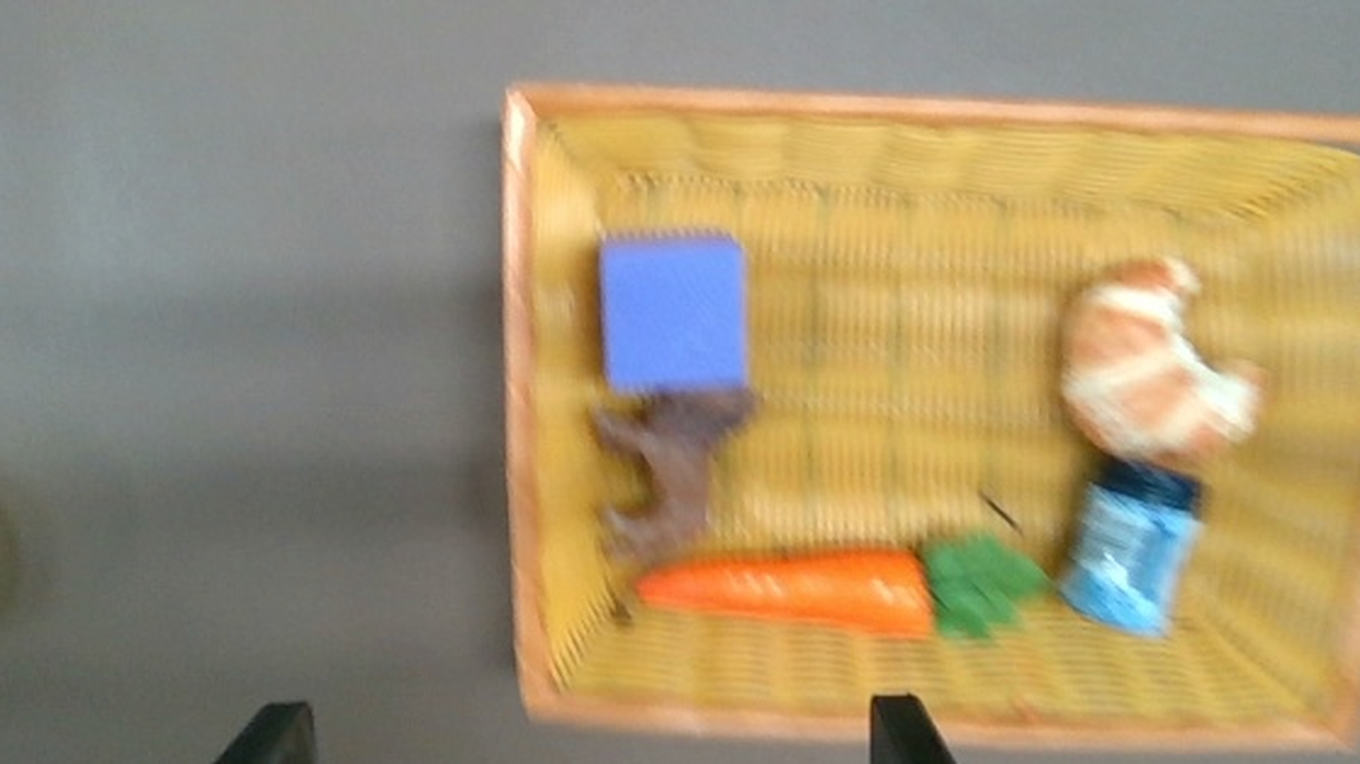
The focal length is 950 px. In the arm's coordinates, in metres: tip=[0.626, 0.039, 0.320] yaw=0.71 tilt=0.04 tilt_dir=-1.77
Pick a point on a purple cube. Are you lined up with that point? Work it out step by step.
Purple cube: at (672, 290)
Going straight down, the gripper lands at: (647, 412)
Offset right in the picture ≈ 0.013 m
Offset up in the picture ≈ 0.059 m
Picture right, in the arm's axes = (cos(yaw), sin(yaw)) = (cos(0.71), sin(0.71)) = (0.758, 0.652)
Picture up, in the arm's axes = (-sin(yaw), cos(yaw)) = (-0.652, 0.758)
Move = offset right × picture right + offset up × picture up = 0.013 × (0.758, 0.652) + 0.059 × (-0.652, 0.758) = (-0.029, 0.053) m
Target = tip + move = (0.626, 0.039) + (-0.029, 0.053) = (0.597, 0.092) m
Distance to move = √((-0.029)² + 0.053²) = 0.060 m
Lined up (within 0.02 m)? 0.060 ≥ 0.02, so no
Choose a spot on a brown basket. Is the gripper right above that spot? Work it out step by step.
Brown basket: at (923, 237)
Going straight down, the gripper lands at: (647, 412)
Offset right in the picture ≈ 0.134 m
Offset up in the picture ≈ 0.081 m
Picture right, in the arm's axes = (cos(yaw), sin(yaw)) = (cos(0.71), sin(0.71)) = (0.758, 0.652)
Picture up, in the arm's axes = (-sin(yaw), cos(yaw)) = (-0.652, 0.758)
Move = offset right × picture right + offset up × picture up = 0.134 × (0.758, 0.652) + 0.081 × (-0.652, 0.758) = (0.049, 0.149) m
Target = tip + move = (0.626, 0.039) + (0.049, 0.149) = (0.675, 0.188) m
Distance to move = √(0.049² + 0.149²) = 0.157 m
Lined up (within 0.02 m)? 0.157 ≥ 0.02, so no
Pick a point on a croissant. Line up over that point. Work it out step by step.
Croissant: at (1149, 402)
Going straight down, the gripper lands at: (647, 412)
Offset right in the picture ≈ 0.229 m
Offset up in the picture ≈ 0.006 m
Picture right, in the arm's axes = (cos(yaw), sin(yaw)) = (cos(0.71), sin(0.71)) = (0.758, 0.652)
Picture up, in the arm's axes = (-sin(yaw), cos(yaw)) = (-0.652, 0.758)
Move = offset right × picture right + offset up × picture up = 0.229 × (0.758, 0.652) + 0.006 × (-0.652, 0.758) = (0.170, 0.154) m
Target = tip + move = (0.626, 0.039) + (0.170, 0.154) = (0.796, 0.193) m
Distance to move = √(0.170² + 0.154²) = 0.229 m
Lined up already (within 0.02 m)? 0.229 ≥ 0.02, so no
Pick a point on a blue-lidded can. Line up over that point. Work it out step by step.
Blue-lidded can: at (1137, 529)
Going straight down, the gripper lands at: (647, 412)
Offset right in the picture ≈ 0.229 m
Offset up in the picture ≈ -0.054 m
Picture right, in the arm's axes = (cos(yaw), sin(yaw)) = (cos(0.71), sin(0.71)) = (0.758, 0.652)
Picture up, in the arm's axes = (-sin(yaw), cos(yaw)) = (-0.652, 0.758)
Move = offset right × picture right + offset up × picture up = 0.229 × (0.758, 0.652) + (-0.054) × (-0.652, 0.758) = (0.209, 0.108) m
Target = tip + move = (0.626, 0.039) + (0.209, 0.108) = (0.835, 0.147) m
Distance to move = √(0.209² + 0.108²) = 0.235 m
Lined up already (within 0.02 m)? 0.235 ≥ 0.02, so no
